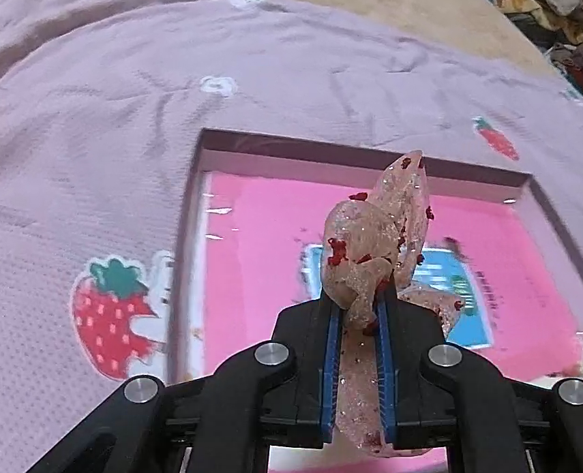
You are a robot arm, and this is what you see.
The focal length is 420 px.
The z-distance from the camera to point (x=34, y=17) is 0.342 m.
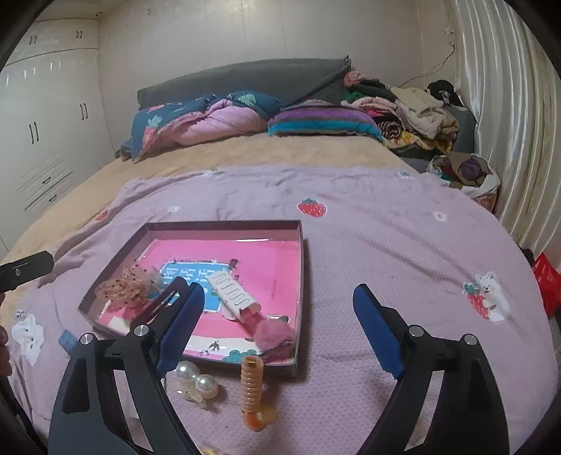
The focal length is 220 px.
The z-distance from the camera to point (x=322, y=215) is 0.397 m.
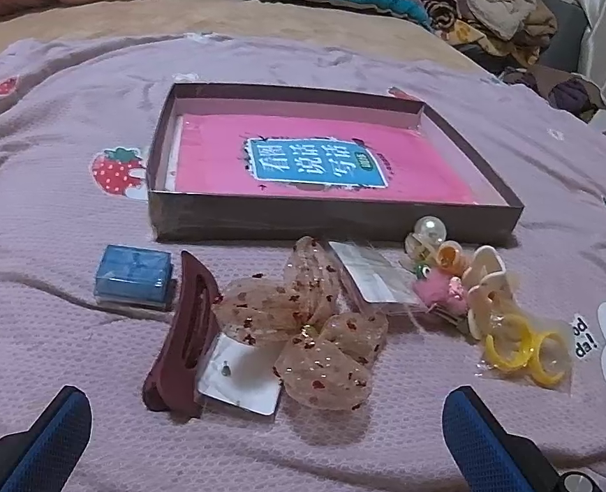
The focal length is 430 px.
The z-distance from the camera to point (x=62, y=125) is 0.382 m.
